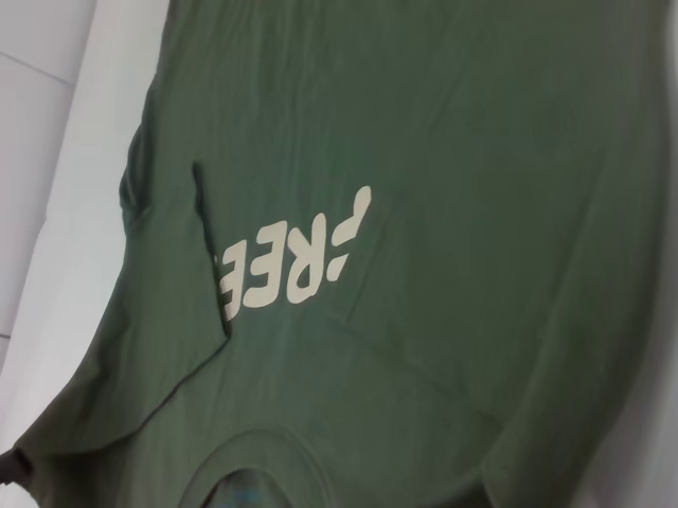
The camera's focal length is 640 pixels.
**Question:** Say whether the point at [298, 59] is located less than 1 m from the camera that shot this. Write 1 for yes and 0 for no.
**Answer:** 1

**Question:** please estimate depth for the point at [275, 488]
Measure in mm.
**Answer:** 323 mm

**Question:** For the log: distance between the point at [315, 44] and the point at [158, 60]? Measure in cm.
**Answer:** 32.0 cm

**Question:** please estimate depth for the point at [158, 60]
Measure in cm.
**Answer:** 68.9 cm

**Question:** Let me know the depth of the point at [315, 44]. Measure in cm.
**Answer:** 43.1 cm

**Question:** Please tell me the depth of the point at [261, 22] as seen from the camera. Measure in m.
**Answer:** 0.514 m

